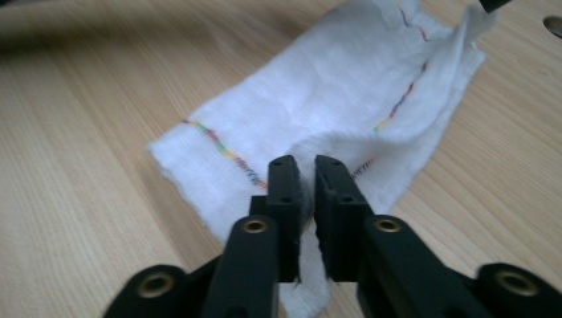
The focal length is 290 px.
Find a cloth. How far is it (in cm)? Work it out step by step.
Position in the image: (351, 100)
Endpoints: (291, 45), (401, 194)
Size in pixels = sqrt((401 - 291)^2 + (194 - 45)^2) = 185 px
True size ≈ 13.3 cm
Distance = focal length * true size / size in pixels = 290 * 13.3 / 185 = 20.8 cm
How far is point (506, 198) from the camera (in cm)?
18.9
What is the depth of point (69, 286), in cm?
13.6
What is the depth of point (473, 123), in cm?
22.1
